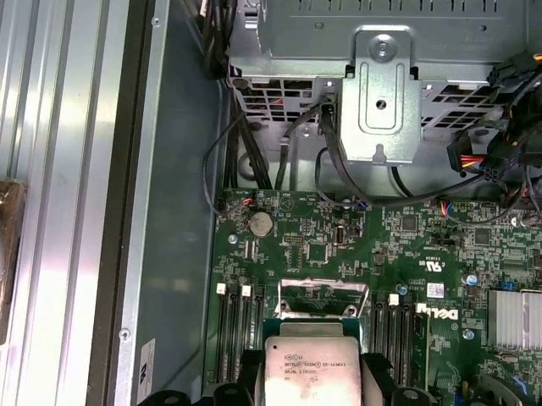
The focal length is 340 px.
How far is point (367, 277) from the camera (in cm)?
27.7
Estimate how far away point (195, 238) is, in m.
0.247
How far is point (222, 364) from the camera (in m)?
0.277
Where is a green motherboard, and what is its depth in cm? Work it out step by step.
Location: (426, 271)
Endpoints: (211, 286), (489, 307)
Size in the image = √((489 - 211)² + (307 - 286)²) = 279 px
Real size ≈ 22.8 cm
Depth = focal length × real size / size in the image = 340 × 22.8 / 279 = 27.8 cm
